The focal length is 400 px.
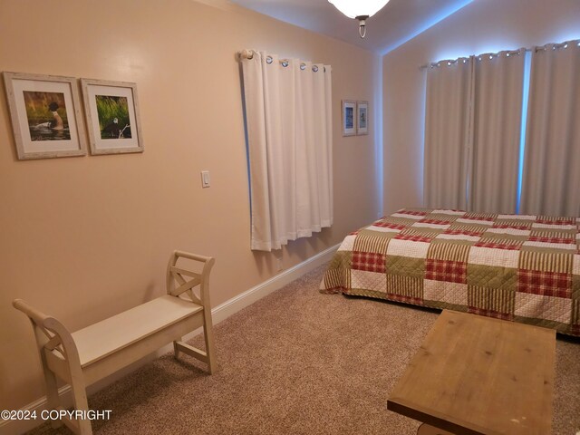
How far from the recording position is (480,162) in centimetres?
445

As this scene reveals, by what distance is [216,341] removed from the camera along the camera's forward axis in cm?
268

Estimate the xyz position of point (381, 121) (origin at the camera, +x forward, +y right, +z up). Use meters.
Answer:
(5.14, 1.19, 1.23)

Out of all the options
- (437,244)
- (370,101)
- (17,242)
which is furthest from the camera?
(370,101)

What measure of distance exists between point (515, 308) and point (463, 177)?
2.31m

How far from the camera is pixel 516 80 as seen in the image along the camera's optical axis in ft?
13.5

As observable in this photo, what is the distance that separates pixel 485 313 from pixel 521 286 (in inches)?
11.8

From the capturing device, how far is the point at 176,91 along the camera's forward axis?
253cm

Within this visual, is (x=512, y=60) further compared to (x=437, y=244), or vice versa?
(x=512, y=60)

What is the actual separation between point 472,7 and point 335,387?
4.21 m

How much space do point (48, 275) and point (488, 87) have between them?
14.4 ft

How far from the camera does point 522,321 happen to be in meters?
2.58

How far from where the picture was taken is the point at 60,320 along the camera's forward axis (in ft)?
6.71

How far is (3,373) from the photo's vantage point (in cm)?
184

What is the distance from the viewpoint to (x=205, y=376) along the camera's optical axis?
2.28 metres

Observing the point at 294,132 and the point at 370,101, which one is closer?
the point at 294,132

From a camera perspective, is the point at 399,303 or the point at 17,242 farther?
the point at 399,303

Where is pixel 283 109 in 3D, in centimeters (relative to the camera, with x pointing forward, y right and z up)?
(329, -6, 90)

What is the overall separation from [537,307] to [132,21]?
2990 mm

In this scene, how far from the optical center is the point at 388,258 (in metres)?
3.04

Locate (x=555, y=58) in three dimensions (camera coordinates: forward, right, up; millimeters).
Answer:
(3920, 2621, 1567)

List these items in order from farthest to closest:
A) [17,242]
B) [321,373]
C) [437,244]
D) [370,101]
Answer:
[370,101] > [437,244] > [321,373] > [17,242]

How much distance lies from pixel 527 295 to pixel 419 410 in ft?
5.59
